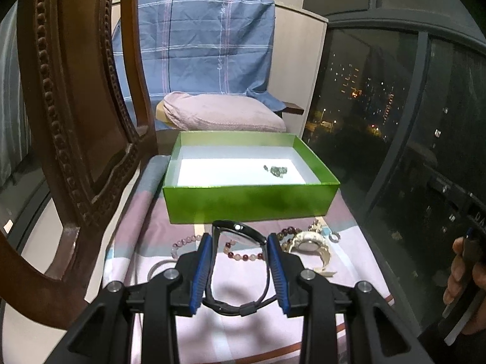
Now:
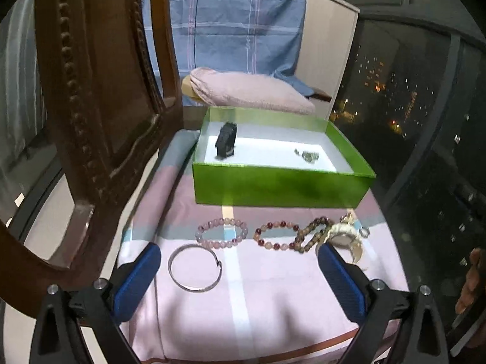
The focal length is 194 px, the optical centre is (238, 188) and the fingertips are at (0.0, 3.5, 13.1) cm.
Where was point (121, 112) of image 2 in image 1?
[99, 144]
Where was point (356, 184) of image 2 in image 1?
[324, 193]
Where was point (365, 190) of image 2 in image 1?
[332, 197]
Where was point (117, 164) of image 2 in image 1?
[97, 191]
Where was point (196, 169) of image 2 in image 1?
[167, 193]
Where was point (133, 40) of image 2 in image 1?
[105, 76]
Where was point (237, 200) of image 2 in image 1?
[208, 217]
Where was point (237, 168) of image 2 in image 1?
[206, 189]
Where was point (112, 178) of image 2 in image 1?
[94, 203]
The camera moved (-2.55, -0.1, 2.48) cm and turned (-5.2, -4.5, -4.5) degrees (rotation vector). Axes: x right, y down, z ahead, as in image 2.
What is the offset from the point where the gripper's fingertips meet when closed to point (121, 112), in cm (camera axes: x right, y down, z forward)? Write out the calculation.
Same point in image 1: (99, 144)
Lens distortion: too large to triangulate
Depth: about 17.0 cm
Right of the camera: about -12.6 cm
Down from the camera: about -8.2 cm
Offset = (right, down, depth) - fingertips = (-12.6, -8.2, 17.0) - (0.0, 3.5, 13.1) = (-12.6, -11.7, 3.9) cm
Would closing now pinch that exact spot? no
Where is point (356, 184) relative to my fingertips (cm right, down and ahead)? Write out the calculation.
Same point in image 1: (324, 193)
Lens distortion: too large to triangulate
Depth: about 25.8 cm
Right of the camera: about 18.1 cm
Down from the camera: about -0.6 cm
Offset = (right, down, depth) - fingertips = (18.1, -0.6, 25.8) - (0.0, 3.5, 13.1) = (18.1, -4.1, 12.7) cm
Would closing now pinch that exact spot? no
